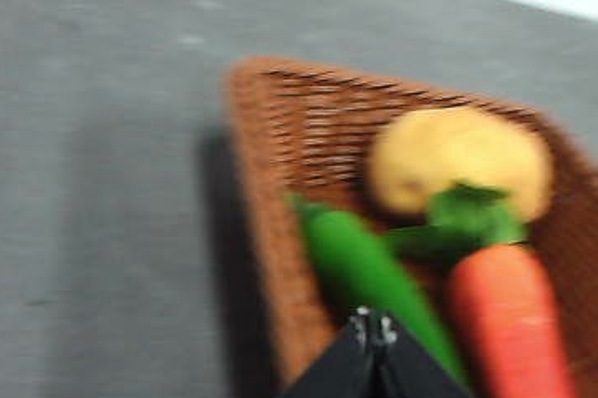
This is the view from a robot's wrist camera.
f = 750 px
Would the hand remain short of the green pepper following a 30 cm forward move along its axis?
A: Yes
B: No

B

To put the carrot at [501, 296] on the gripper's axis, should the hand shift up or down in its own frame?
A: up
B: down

B

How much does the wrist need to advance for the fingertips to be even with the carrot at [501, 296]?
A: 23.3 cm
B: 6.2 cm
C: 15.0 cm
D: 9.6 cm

C

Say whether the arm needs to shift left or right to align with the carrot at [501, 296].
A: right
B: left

A

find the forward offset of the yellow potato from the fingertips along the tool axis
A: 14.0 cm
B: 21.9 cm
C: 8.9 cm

B

